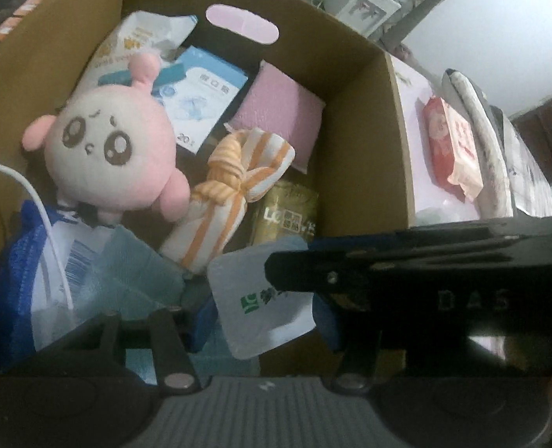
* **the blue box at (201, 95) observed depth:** 23.7 cm.
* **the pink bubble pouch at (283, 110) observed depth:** 27.1 cm.
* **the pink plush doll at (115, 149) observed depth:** 14.8 cm.
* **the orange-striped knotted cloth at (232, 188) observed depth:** 20.5 cm.
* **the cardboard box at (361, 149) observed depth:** 24.4 cm.
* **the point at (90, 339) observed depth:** 7.3 cm.
